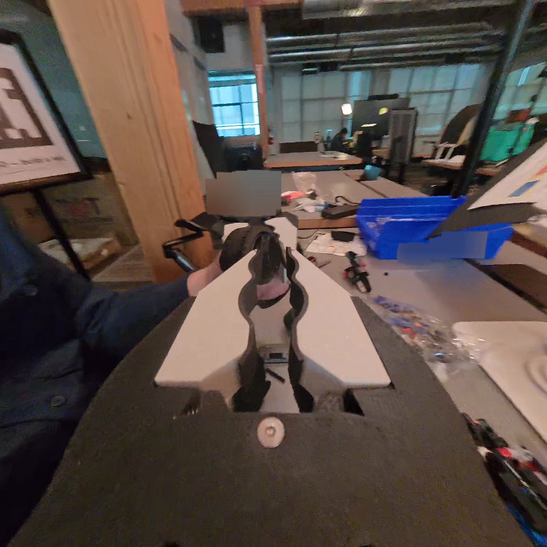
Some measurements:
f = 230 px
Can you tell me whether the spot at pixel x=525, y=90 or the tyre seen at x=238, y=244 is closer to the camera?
the tyre seen at x=238, y=244
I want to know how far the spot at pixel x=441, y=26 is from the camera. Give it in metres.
4.349m
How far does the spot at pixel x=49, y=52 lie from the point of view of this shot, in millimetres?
2463mm
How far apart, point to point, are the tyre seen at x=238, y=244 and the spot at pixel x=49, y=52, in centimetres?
406.0cm
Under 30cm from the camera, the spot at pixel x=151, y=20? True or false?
false
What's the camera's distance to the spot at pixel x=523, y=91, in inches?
189.9in
